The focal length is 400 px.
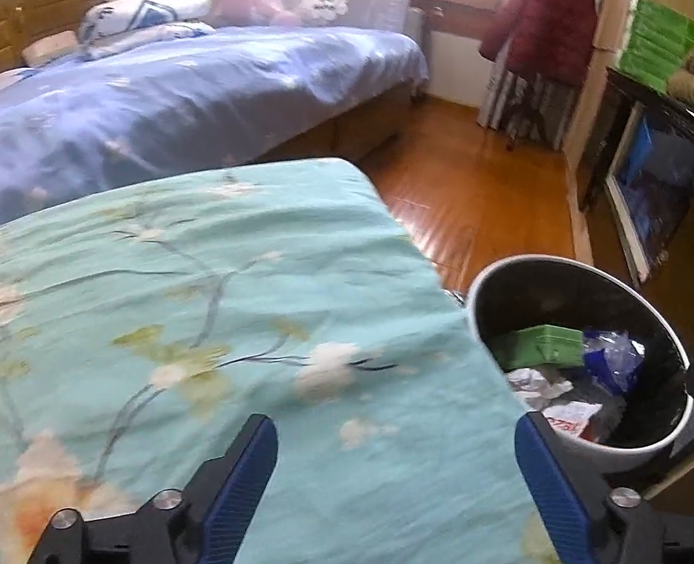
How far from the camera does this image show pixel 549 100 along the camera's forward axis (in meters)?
2.006

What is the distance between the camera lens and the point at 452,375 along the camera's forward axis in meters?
0.212

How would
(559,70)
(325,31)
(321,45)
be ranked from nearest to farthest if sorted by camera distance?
(321,45) → (325,31) → (559,70)

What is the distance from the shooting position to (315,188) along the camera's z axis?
360 millimetres

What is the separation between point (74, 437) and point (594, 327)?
1.385ft

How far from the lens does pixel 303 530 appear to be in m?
0.146

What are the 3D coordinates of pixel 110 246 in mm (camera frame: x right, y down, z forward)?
(-195, -32, 291)

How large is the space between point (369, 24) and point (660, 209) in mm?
1538

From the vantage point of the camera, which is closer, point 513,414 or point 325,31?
point 513,414

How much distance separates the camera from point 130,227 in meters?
0.310

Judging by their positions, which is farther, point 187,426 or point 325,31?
point 325,31

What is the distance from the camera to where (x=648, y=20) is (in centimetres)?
90.5

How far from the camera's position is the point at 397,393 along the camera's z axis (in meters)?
0.201

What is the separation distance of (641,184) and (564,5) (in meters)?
1.391

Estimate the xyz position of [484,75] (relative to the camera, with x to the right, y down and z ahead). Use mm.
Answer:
(820, -1330, 2216)

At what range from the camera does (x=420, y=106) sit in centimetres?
238.1

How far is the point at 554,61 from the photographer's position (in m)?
1.678

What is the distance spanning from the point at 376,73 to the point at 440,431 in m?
1.300

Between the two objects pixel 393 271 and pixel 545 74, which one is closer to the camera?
pixel 393 271

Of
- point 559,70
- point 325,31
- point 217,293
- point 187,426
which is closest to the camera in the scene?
point 187,426

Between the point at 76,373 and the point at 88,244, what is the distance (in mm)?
140

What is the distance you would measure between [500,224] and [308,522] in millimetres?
1329

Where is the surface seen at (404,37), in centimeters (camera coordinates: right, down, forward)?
(21.3, -106.1, 150.0)
